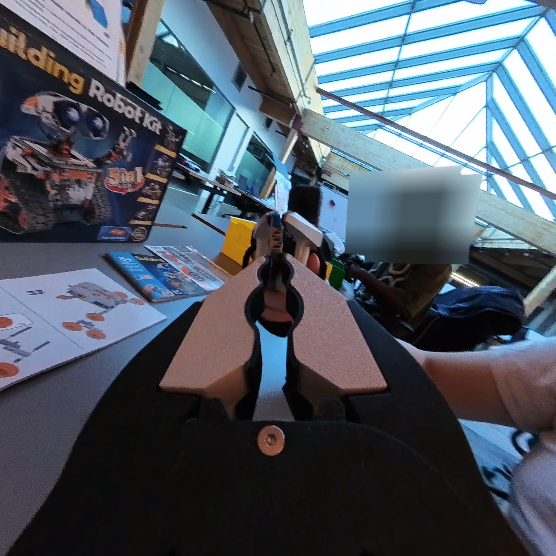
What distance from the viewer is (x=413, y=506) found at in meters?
0.04

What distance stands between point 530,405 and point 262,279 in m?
0.42

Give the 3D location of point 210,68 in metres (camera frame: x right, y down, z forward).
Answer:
(-1.365, -4.205, 4.688)

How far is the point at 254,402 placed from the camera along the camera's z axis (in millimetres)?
247

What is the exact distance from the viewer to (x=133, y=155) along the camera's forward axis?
1.136 feet

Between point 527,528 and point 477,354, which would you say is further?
point 477,354

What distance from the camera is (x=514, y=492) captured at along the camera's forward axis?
27.2cm

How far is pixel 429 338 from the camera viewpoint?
116.4cm

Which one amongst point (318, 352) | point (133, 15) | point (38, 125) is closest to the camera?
point (318, 352)

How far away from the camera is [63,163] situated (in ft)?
0.92

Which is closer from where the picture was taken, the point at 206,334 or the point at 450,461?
the point at 450,461

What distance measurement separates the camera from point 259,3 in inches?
129.74

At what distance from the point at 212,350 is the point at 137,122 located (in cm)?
39.0

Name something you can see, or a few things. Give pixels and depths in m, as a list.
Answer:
- small grey perforated beam (276, 239): 0.149 m
- open instruction booklet (78, 307): 0.244 m
- kit box (75, 150): 0.283 m
- desk (45, 421): 0.153 m
- closed booklet (168, 276): 0.387 m

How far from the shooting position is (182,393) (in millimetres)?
64

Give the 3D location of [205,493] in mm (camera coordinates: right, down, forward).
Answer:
(-13, 40, 43)

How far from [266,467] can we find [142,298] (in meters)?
0.32

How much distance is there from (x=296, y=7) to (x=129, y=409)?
6.05 meters
